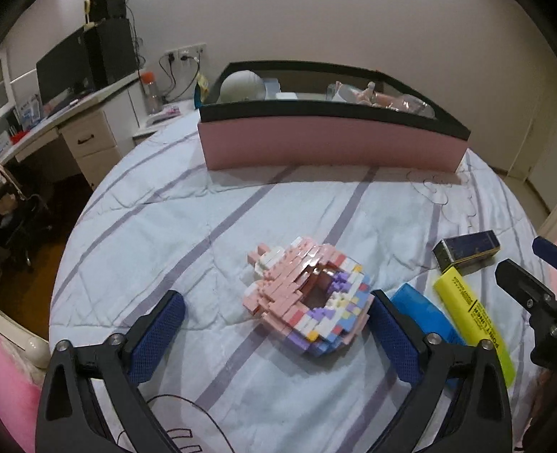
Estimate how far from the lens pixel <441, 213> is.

It's roughly 0.151 m from the lens.

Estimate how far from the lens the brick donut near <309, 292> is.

It's roughly 0.101 m from the lens.

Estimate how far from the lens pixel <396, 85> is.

It's roughly 0.278 m from the lens.

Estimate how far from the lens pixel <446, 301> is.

It's roughly 0.100 m from the lens.

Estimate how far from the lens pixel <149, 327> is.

It's roughly 0.071 m from the lens.

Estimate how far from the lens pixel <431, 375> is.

It's roughly 0.044 m from the lens.

